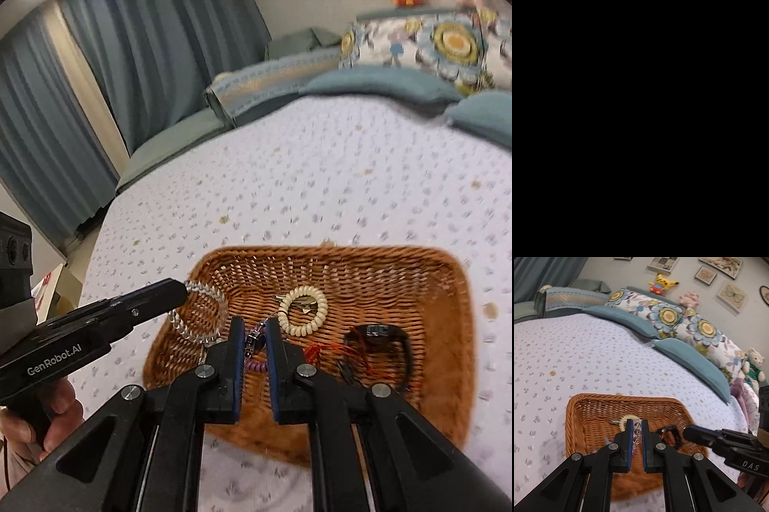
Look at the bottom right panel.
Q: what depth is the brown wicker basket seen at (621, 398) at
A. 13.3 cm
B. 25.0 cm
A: B.
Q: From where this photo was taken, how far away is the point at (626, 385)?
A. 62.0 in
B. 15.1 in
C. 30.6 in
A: B.
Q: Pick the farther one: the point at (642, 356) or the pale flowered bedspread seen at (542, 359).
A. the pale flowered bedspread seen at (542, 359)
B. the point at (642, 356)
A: B.
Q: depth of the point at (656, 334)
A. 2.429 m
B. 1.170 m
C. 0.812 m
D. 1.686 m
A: C.
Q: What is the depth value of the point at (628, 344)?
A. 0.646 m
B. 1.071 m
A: A.
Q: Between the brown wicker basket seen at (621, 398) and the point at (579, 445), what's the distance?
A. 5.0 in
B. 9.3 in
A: A.
